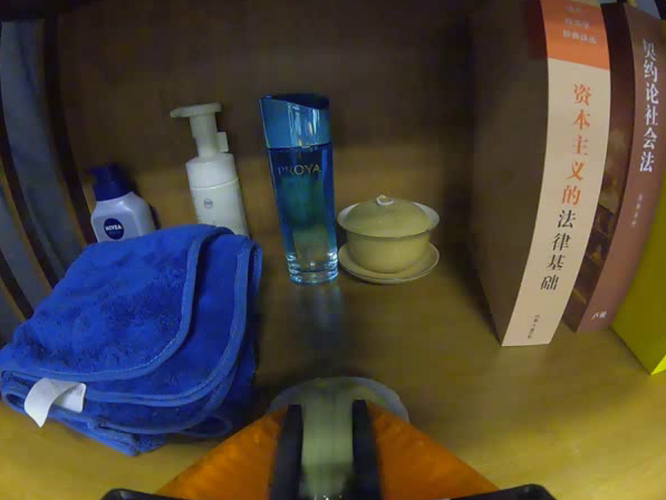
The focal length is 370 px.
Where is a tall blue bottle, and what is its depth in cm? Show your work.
Position in the image: (302, 190)
Opposite edges: (275, 192), (332, 186)
Apparent size = √((332 − 275)² + (192 − 186)²) = 57 px
Real size ≈ 4.3 cm
Depth = focal length × real size / apparent size = 370 × 4.3 / 57 = 27.9 cm
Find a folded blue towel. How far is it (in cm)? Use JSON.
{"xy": [135, 340], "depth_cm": 18.0}
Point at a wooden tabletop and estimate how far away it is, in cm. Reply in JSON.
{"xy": [548, 407], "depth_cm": 18.2}
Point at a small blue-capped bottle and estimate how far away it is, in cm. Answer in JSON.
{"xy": [119, 207], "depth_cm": 30.2}
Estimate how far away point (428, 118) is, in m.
0.314
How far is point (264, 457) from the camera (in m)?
0.099
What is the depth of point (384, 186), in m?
0.356
